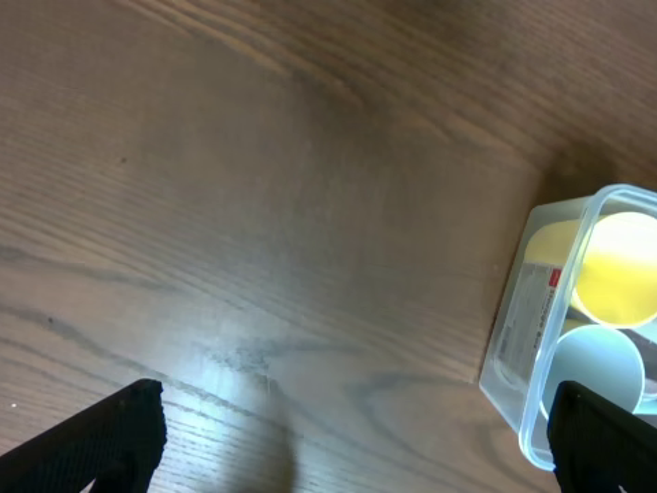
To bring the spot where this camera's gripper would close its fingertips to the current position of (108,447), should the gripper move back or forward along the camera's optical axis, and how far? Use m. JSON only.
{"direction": "back", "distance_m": 0.017}

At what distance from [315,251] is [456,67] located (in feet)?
0.603

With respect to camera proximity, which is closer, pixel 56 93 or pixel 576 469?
pixel 576 469

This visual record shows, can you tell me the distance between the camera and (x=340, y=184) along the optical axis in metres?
0.347

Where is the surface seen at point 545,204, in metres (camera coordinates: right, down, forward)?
(0.171, -0.033, 0.340)

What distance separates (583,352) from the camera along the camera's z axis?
295mm

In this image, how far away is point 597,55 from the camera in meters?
0.356

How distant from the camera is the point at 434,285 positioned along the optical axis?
0.359m

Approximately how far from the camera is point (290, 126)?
0.341 meters

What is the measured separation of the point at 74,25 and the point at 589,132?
16.01 inches

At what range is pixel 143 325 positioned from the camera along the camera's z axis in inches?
13.49

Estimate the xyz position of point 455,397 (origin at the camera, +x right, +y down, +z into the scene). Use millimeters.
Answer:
(107, 127, 367)

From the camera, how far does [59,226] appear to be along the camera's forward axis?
1.093ft

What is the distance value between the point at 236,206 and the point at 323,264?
8.1cm

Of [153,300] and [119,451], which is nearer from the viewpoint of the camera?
[119,451]

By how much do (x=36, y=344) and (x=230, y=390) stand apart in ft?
0.479

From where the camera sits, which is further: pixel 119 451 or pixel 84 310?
pixel 84 310

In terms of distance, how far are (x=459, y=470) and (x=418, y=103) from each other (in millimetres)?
308

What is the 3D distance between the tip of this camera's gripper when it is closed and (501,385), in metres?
0.266

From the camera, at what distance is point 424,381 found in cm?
36.4

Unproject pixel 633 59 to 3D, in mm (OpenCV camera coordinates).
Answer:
(257, -158, 359)

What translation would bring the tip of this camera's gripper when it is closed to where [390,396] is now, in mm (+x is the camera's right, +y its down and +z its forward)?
(47, 89, 267)

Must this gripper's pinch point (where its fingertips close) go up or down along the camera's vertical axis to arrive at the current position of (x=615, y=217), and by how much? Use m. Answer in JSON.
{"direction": "up", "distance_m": 0.053}

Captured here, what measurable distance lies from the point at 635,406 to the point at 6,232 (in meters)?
0.454

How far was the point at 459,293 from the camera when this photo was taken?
1.185 feet
